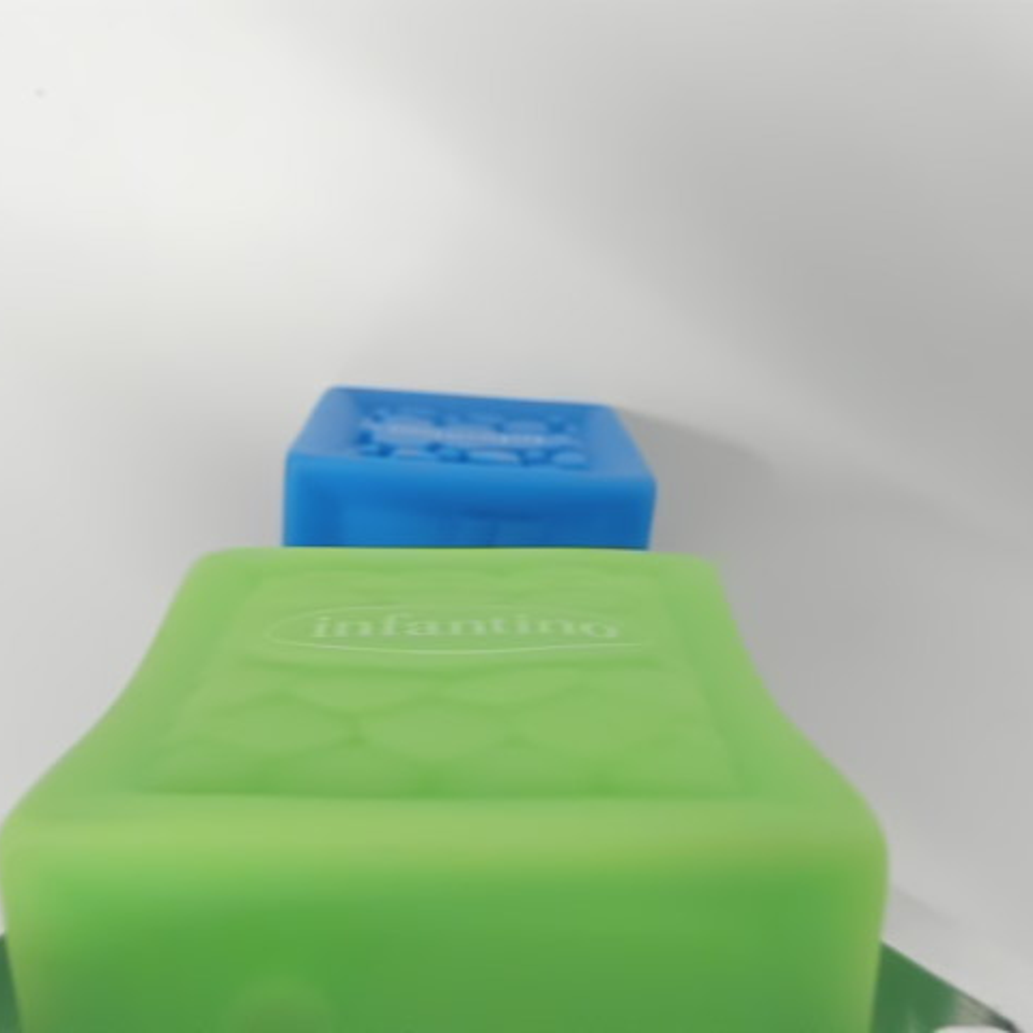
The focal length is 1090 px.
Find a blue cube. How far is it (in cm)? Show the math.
Pixel: (392, 468)
Endpoints: (287, 466), (646, 469)
Apparent size = √((646 - 287)² + (469 - 466)²) = 359 px
True size ≈ 5.2 cm
Distance = focal length · true size / apparent size = 1090 · 5.2 / 359 = 15.8 cm
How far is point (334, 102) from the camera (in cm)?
18.8
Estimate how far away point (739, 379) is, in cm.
20.1
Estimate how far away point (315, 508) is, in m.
0.157
